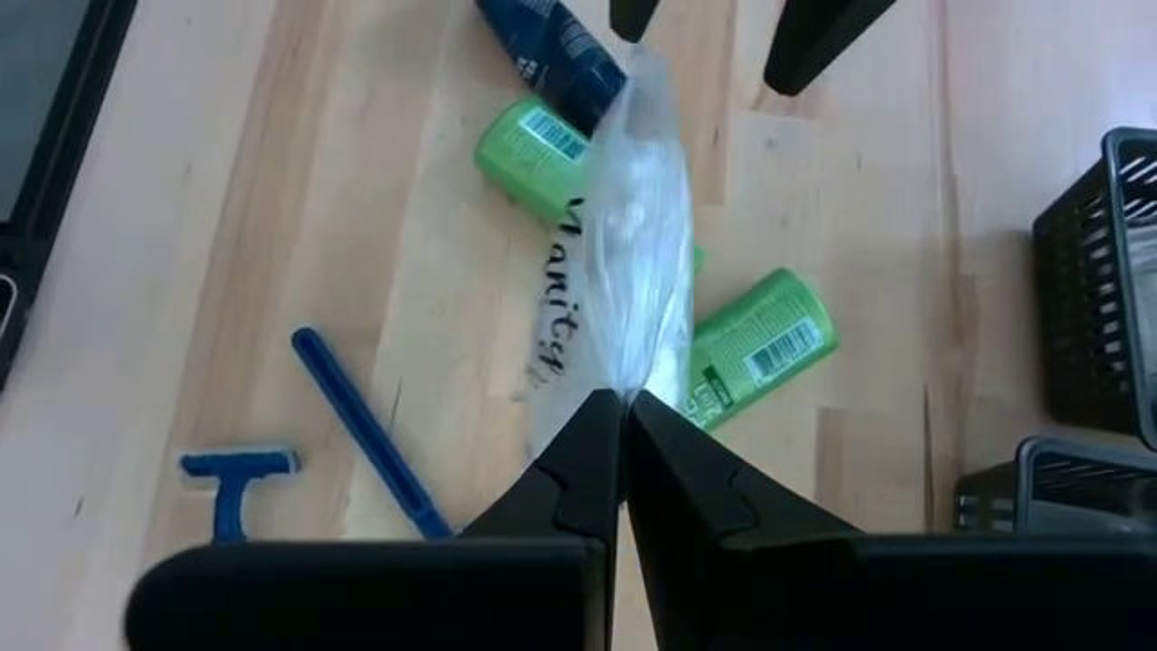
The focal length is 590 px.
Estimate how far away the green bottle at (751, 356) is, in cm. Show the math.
Actual span ≈ 3.4 cm
Endpoints: (721, 310), (772, 388)
Span in the image = √((772 - 721)² + (388 - 310)²) = 93 px
Distance from the camera = focal length · actual span / span in the image = 590 · 3.4 / 93 = 21.6 cm
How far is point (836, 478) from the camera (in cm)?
22.9
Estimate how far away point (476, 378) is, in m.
0.234
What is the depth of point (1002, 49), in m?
0.275
